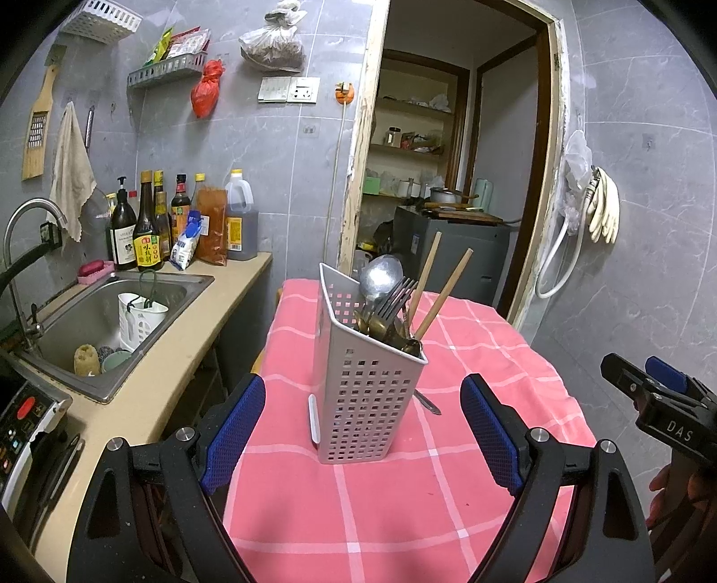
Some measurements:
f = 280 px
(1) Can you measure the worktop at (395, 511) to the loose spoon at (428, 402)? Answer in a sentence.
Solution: The distance from the worktop at (395, 511) to the loose spoon at (428, 402) is 16.2 cm.
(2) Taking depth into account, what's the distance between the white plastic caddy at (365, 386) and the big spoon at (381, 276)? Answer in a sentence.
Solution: The big spoon at (381, 276) lies at a distance from the white plastic caddy at (365, 386) of about 11.9 cm.
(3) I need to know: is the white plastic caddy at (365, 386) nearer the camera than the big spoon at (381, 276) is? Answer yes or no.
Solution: yes
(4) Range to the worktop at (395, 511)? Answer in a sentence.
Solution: From the lens, the worktop at (395, 511) is about 19.2 cm away.
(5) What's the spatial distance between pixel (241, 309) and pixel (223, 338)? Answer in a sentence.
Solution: From pixel (241, 309) to pixel (223, 338) it is 14.5 cm.
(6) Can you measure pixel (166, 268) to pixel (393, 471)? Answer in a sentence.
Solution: The direct distance between pixel (166, 268) and pixel (393, 471) works out to 70.7 cm.
